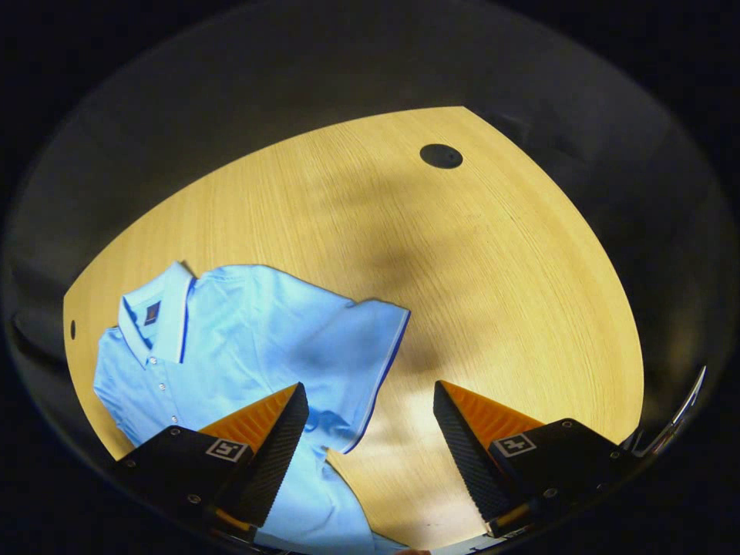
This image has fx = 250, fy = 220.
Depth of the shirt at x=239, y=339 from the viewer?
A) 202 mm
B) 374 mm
A

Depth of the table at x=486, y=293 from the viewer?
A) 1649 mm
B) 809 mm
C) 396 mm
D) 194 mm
D

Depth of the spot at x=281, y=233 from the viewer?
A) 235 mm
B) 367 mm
A

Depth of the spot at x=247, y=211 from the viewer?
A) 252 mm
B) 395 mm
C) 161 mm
A

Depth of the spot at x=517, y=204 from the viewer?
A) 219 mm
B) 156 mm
A

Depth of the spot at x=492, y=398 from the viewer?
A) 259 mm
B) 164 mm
B

